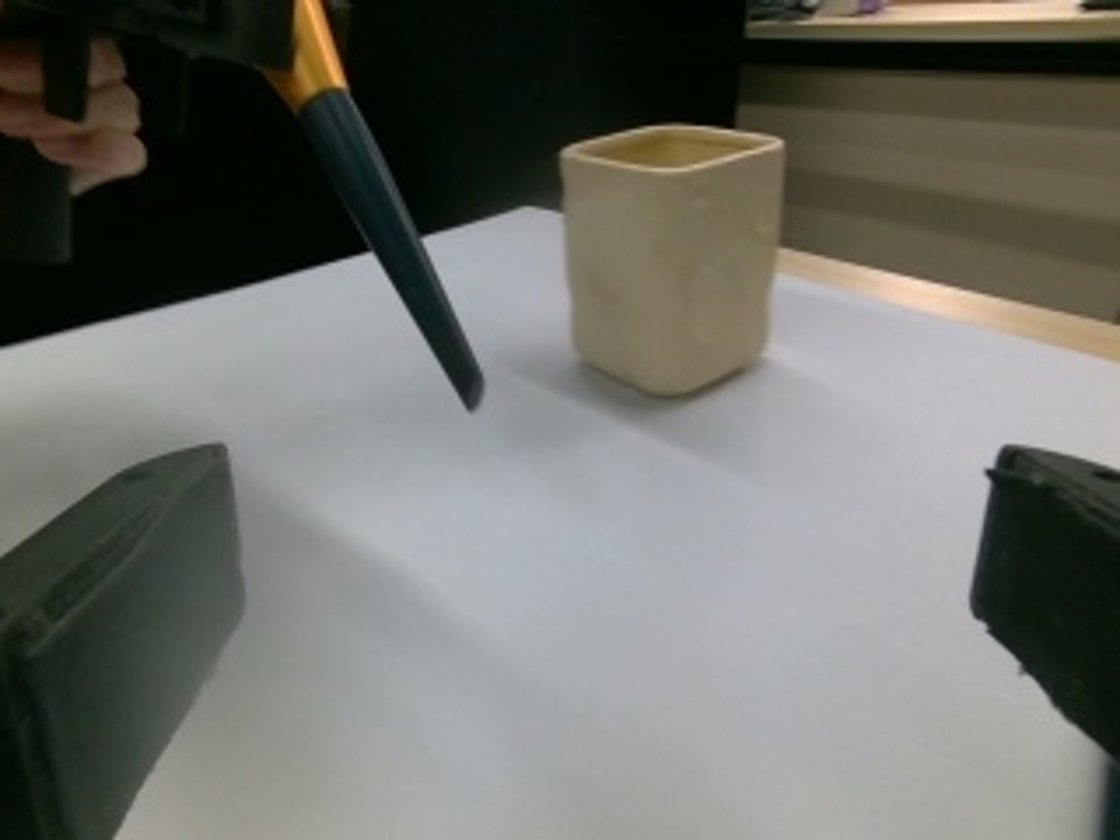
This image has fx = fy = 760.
**Question:** Before I do anything, I need to know how wide the cup is.
**Answer:** 9.3 cm or so.

